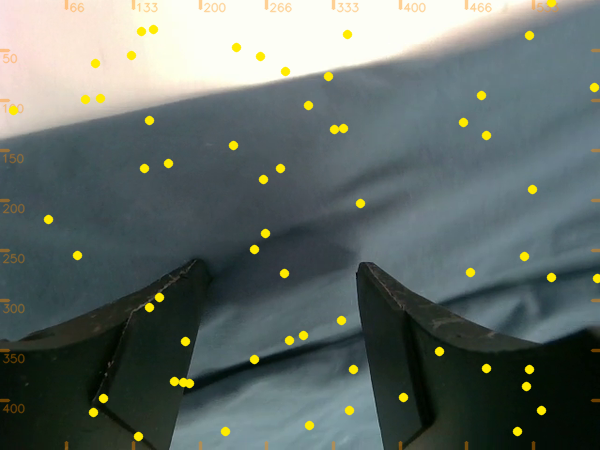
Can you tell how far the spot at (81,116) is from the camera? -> ~11.8 centimeters
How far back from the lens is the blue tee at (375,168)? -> ~14.8 centimeters
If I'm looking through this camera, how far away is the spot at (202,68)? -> ~12.1 centimeters
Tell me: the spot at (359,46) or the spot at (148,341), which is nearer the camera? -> The spot at (148,341)
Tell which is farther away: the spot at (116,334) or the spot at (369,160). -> The spot at (369,160)
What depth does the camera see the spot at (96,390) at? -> ~6.9 centimeters
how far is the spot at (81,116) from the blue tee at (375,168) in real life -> ~10.6 centimeters
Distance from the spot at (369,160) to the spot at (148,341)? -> ~10.1 centimeters
